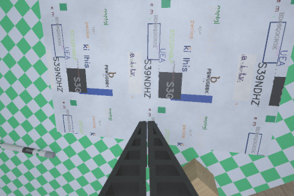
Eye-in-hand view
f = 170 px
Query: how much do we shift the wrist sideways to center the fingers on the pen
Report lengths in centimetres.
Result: left: 20.2 centimetres
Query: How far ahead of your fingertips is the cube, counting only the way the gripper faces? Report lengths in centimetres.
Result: 1.3 centimetres
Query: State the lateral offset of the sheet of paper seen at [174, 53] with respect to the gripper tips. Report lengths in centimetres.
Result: right: 3.3 centimetres
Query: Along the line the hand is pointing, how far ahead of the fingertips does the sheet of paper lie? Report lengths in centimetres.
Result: 9.7 centimetres
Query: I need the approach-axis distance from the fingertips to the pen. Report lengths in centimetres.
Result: 8.1 centimetres
